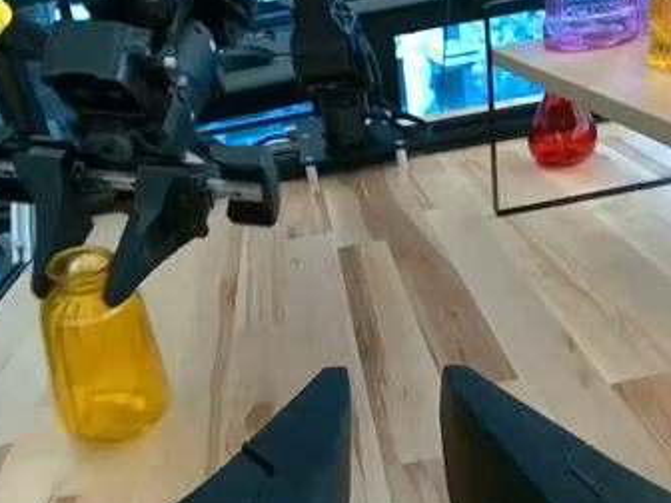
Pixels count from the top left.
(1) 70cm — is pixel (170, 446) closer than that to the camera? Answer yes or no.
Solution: yes
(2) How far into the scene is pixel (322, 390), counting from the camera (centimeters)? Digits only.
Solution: 9.5
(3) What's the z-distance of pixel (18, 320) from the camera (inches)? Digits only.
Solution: 21.9
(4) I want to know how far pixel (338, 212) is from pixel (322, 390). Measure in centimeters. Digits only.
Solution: 57.1
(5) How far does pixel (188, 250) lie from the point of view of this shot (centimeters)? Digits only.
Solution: 63.7
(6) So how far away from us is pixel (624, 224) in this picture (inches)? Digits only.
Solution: 21.0
